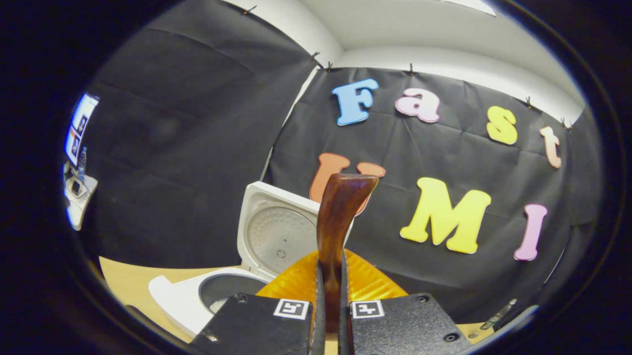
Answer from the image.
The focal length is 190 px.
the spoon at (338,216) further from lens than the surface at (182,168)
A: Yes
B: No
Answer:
B
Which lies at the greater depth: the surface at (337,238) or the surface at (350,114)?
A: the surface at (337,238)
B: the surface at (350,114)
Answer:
B
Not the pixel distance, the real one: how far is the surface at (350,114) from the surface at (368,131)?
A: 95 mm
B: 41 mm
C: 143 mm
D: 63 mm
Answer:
C
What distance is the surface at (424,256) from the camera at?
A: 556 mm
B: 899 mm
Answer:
A
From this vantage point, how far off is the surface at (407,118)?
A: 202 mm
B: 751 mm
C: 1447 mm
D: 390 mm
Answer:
B
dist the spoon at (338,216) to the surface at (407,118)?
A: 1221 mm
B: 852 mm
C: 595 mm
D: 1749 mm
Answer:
B
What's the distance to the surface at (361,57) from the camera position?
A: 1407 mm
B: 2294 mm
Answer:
A
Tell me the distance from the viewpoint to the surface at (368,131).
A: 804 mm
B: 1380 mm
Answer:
A
